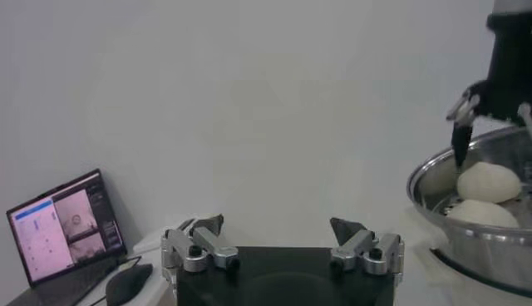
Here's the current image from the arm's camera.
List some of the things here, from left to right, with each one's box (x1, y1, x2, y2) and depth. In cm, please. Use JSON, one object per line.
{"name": "laptop", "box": [7, 170, 126, 306], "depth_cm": 78.2}
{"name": "black computer mouse", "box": [106, 264, 153, 306], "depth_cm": 49.0}
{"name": "metal steamer pot", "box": [407, 127, 532, 296], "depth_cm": 26.0}
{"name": "white steamed bun", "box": [447, 200, 519, 228], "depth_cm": 32.9}
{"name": "white steamed bun", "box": [457, 162, 521, 203], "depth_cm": 39.7}

